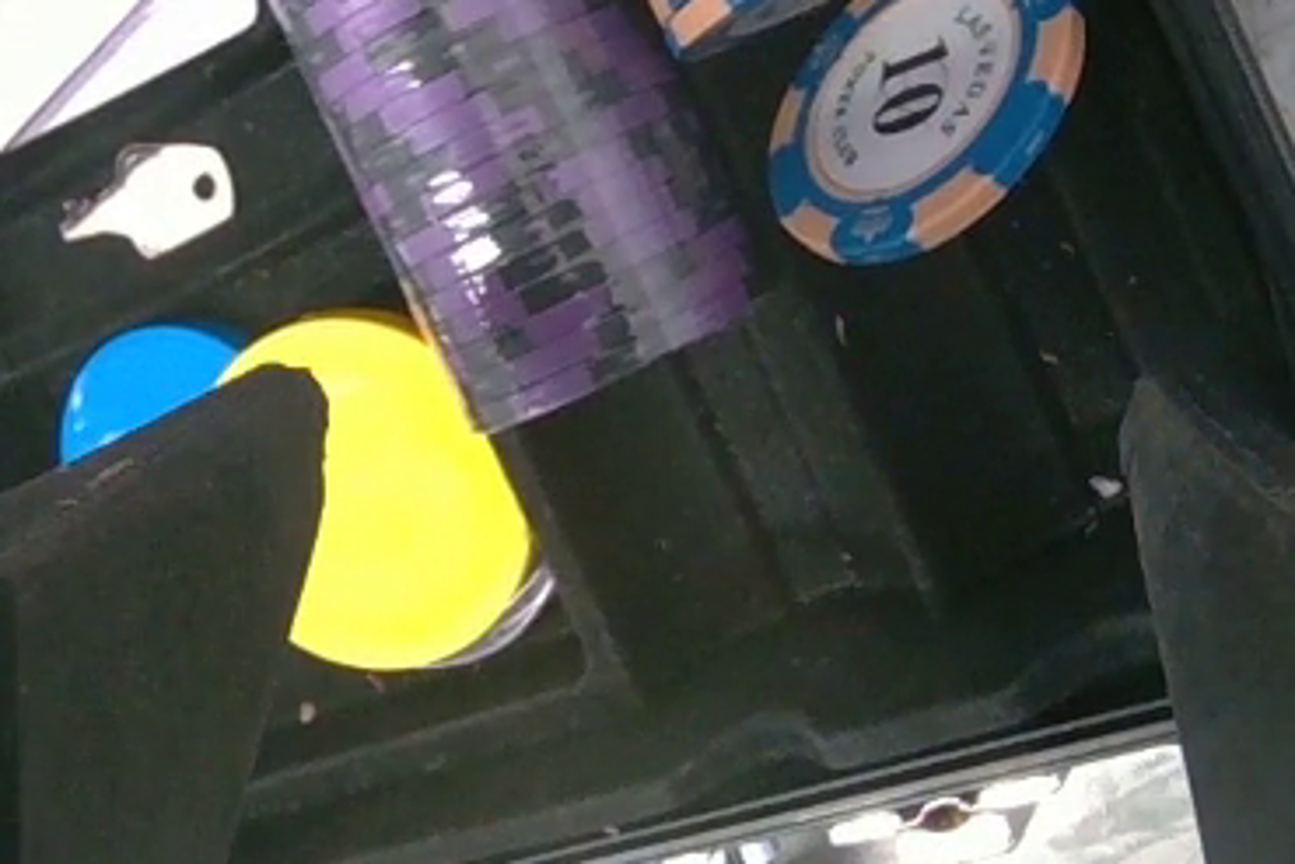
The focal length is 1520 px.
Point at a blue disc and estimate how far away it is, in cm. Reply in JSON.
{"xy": [166, 358], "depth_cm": 22.3}
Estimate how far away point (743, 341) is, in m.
0.192
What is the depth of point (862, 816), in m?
0.166
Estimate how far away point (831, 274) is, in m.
0.174
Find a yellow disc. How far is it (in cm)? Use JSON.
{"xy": [425, 533], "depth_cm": 20.3}
